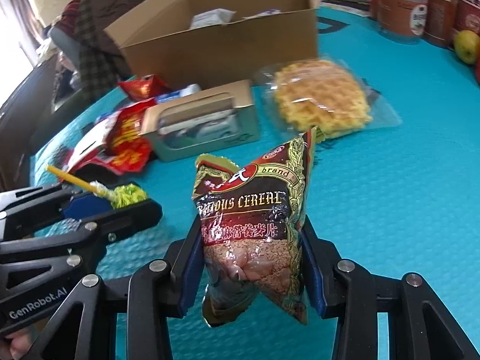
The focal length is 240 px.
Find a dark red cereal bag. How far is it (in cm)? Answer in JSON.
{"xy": [253, 218], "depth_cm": 8.8}
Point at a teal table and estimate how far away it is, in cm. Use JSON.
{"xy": [430, 187], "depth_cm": 14.8}
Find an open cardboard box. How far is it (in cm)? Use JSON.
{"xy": [226, 41], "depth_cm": 21.6}
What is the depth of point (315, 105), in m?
0.188
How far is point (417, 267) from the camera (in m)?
0.117
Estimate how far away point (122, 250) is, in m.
0.169
